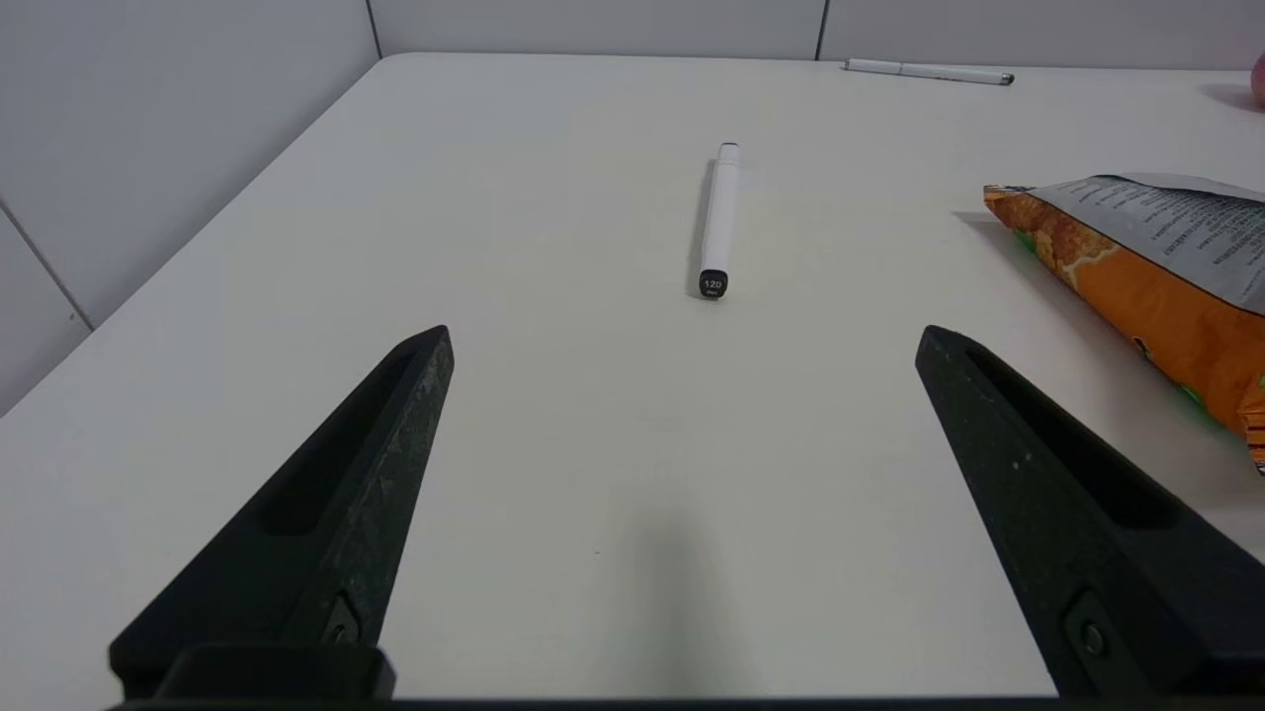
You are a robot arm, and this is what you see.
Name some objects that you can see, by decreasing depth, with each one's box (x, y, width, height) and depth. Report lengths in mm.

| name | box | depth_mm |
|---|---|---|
| white marker | [699, 142, 40, 156] | 328 |
| orange snack bag | [984, 174, 281, 300] | 252 |

